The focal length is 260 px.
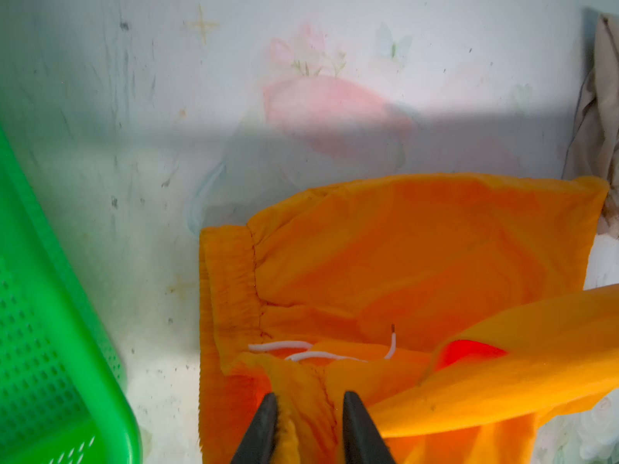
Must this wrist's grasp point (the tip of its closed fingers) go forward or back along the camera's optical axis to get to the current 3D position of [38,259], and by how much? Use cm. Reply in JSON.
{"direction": "forward", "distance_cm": 3.8}

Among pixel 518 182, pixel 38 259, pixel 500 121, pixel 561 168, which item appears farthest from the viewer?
pixel 561 168

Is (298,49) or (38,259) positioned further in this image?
(298,49)

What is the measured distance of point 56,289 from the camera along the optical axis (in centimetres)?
13.0

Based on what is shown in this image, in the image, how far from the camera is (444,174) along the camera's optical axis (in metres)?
0.290

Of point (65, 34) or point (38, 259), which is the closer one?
point (38, 259)

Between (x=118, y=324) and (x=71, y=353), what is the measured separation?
0.323ft

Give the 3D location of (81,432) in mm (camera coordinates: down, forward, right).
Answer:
(153, 203, -187)

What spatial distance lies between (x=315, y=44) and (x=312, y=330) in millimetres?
265

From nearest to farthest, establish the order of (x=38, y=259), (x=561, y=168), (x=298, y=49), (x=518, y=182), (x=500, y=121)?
1. (x=38, y=259)
2. (x=298, y=49)
3. (x=518, y=182)
4. (x=500, y=121)
5. (x=561, y=168)

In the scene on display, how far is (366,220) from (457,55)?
23.0 centimetres

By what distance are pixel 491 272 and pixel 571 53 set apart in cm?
33.2

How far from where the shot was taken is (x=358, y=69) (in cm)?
28.7

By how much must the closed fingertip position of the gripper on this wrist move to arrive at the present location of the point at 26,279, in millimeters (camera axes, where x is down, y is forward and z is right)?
(-36, 35, -137)

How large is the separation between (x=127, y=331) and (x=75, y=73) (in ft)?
0.650

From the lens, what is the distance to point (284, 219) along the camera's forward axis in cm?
24.7

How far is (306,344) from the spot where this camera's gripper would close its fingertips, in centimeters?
15.4

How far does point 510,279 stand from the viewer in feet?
1.041

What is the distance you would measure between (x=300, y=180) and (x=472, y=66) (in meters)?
0.263

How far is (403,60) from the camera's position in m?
0.304

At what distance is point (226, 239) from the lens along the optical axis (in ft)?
0.761

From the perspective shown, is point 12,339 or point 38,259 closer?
point 38,259

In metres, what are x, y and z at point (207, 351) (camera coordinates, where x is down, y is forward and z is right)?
(0.094, 0.213, -0.086)

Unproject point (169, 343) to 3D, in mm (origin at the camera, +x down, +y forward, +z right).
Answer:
(95, 230, -127)

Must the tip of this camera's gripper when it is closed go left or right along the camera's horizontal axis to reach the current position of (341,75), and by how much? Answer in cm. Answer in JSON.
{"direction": "right", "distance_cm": 3.4}

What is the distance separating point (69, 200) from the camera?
209mm

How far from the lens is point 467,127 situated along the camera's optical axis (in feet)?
1.091
